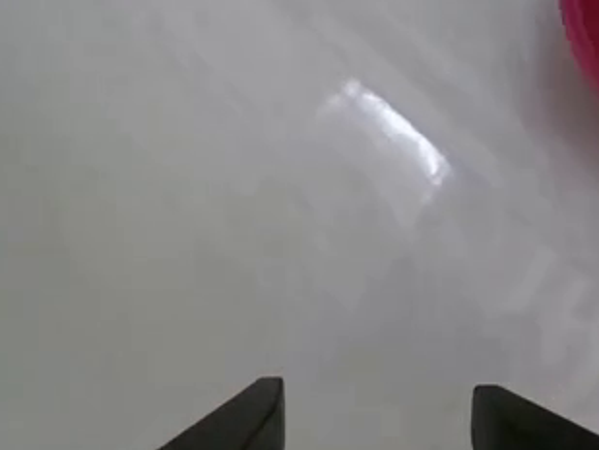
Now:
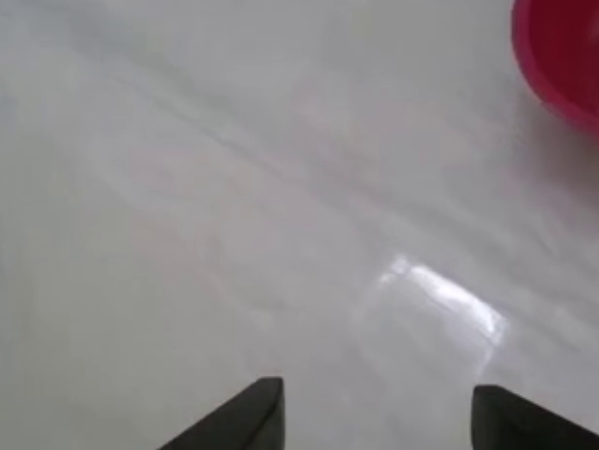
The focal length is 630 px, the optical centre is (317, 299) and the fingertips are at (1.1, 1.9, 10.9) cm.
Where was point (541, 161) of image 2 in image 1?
[548, 106]
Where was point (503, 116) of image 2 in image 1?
[517, 46]
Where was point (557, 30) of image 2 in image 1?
out of view
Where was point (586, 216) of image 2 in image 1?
[585, 176]
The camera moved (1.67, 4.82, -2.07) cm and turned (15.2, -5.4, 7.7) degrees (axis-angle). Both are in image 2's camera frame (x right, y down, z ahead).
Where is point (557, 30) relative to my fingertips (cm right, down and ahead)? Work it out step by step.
Same point in image 1: out of view, so can't triangulate
Depth by eye ≈ 27.8 cm
Right of the camera ≈ 10.7 cm
Down from the camera ≈ -12.0 cm
Offset = (right, down, depth) − fingertips = (10.7, -12.0, 27.8) − (1.1, 1.9, 10.9) = (9.6, -13.9, 16.9) cm
Between the fingers? no
